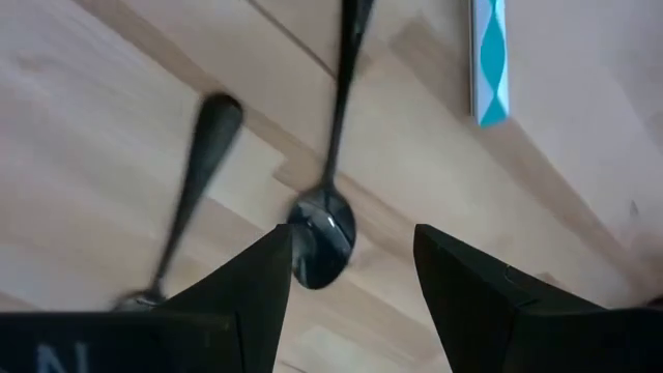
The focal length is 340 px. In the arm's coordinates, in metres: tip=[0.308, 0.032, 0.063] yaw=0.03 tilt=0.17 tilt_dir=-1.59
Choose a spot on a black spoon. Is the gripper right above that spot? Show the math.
Black spoon: at (321, 212)
Going straight down, the gripper lands at: (352, 151)
Offset right in the image ≈ -0.016 m
Offset up in the image ≈ -0.031 m
Image right, in the arm's axes = (cos(yaw), sin(yaw)) = (cos(0.03), sin(0.03)) = (1.000, 0.030)
Image up, in the arm's axes = (-sin(yaw), cos(yaw)) = (-0.030, 1.000)
Move = offset right · image right + offset up · image up = -0.016 · (1.000, 0.030) + (-0.031) · (-0.030, 1.000) = (-0.015, -0.031) m
Goal = tip + move = (0.308, 0.032) + (-0.015, -0.031) = (0.293, 0.001) m
Distance to move = √((-0.015)² + (-0.031)²) = 0.034 m
Lined up (within 0.02 m)? 0.034 ≥ 0.02, so no
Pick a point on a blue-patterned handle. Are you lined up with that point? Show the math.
Blue-patterned handle: at (489, 27)
Going straight down, the gripper lands at: (352, 151)
Offset right in the image ≈ 0.052 m
Offset up in the image ≈ 0.058 m
Image right, in the arm's axes = (cos(yaw), sin(yaw)) = (cos(0.03), sin(0.03)) = (1.000, 0.030)
Image up, in the arm's axes = (-sin(yaw), cos(yaw)) = (-0.030, 1.000)
Move = offset right · image right + offset up · image up = 0.052 · (1.000, 0.030) + 0.058 · (-0.030, 1.000) = (0.050, 0.060) m
Goal = tip + move = (0.308, 0.032) + (0.050, 0.060) = (0.358, 0.092) m
Distance to move = √(0.050² + 0.060²) = 0.078 m
Lined up (within 0.02 m)? 0.078 ≥ 0.02, so no
